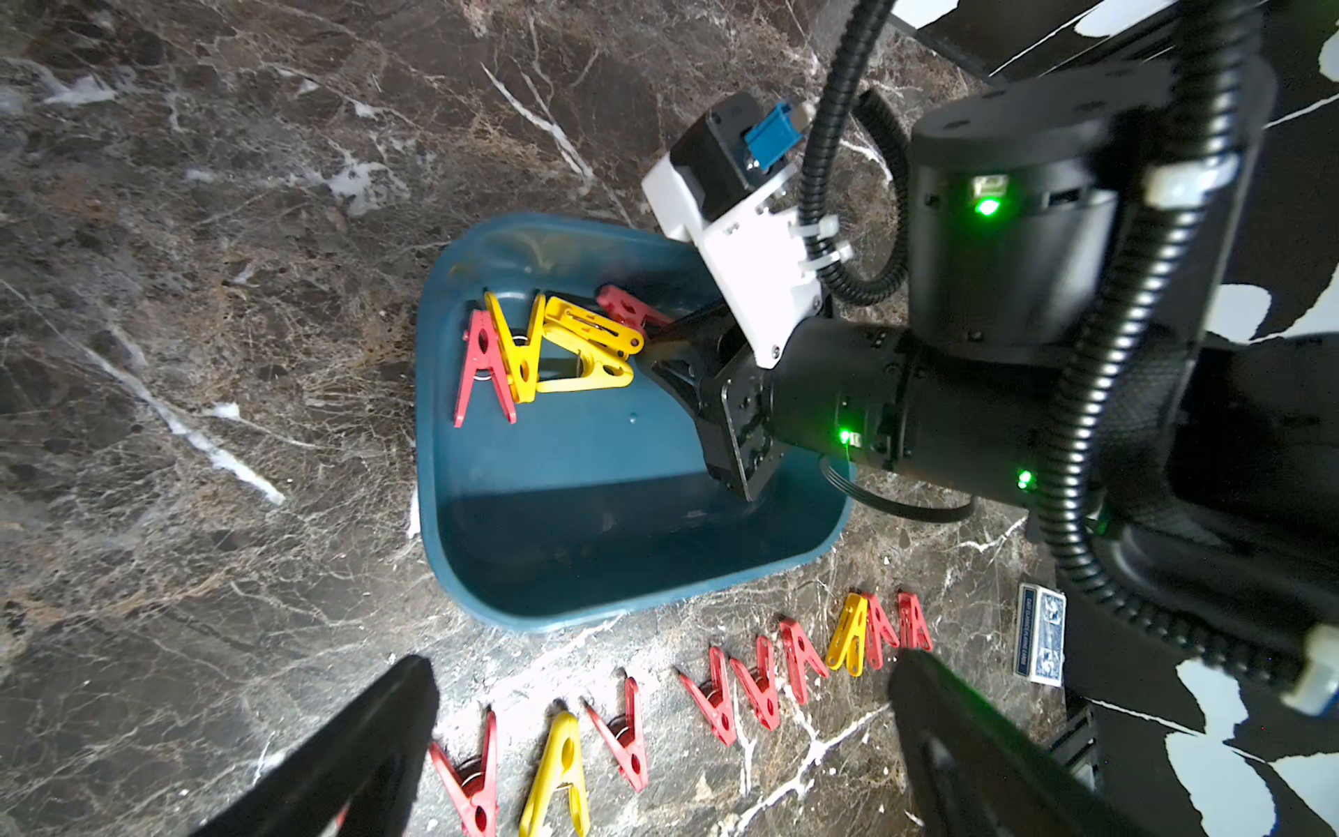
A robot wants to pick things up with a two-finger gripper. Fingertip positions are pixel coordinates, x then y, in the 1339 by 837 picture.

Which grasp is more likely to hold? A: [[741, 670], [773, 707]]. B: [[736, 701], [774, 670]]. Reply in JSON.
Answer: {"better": "B", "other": "finger_hits_object"}

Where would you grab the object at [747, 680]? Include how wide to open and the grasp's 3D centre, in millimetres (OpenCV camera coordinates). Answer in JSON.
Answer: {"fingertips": [[735, 702], [777, 660]], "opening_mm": 43, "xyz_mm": [69, 179, 326]}

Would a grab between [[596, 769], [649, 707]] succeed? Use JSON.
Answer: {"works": true}

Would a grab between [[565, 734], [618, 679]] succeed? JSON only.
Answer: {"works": false, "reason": "slips"}

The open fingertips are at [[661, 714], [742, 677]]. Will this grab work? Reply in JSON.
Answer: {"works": false, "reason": "blocked"}

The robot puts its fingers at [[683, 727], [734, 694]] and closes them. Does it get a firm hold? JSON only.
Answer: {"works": true}

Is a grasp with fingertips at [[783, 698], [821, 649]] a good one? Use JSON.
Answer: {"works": true}

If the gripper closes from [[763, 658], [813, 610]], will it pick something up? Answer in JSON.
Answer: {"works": false, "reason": "blocked"}

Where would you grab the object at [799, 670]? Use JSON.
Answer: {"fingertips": [[777, 678], [816, 635]]}

